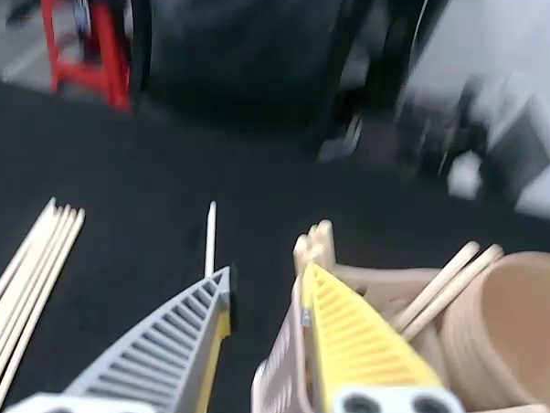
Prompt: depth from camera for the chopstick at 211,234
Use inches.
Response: Around 15 in.

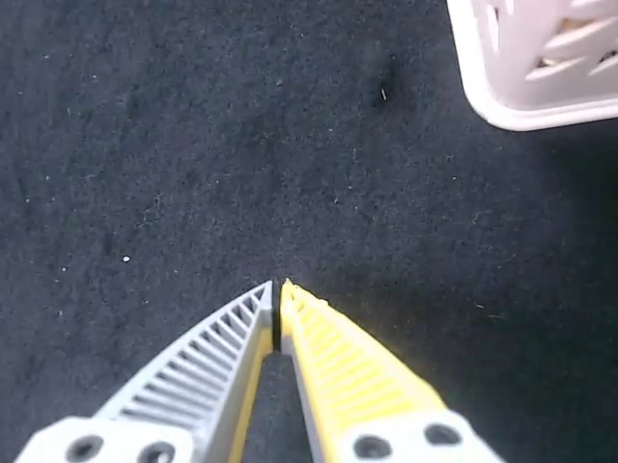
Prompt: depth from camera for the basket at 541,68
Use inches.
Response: Around 5 in.

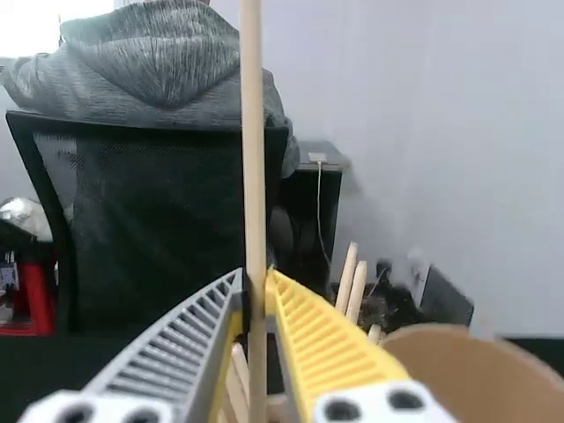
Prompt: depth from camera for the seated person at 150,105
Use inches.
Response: Around 25 in.

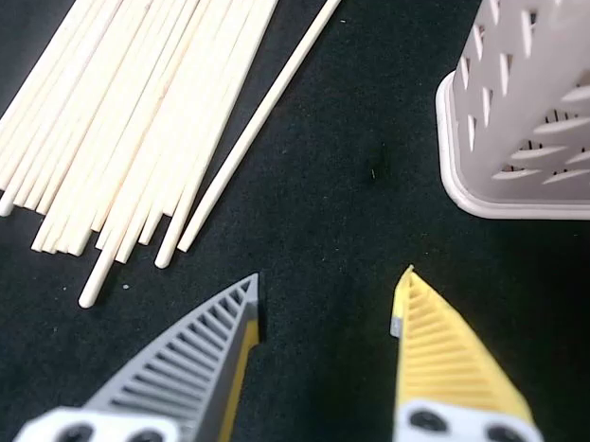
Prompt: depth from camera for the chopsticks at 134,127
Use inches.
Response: Around 8 in.

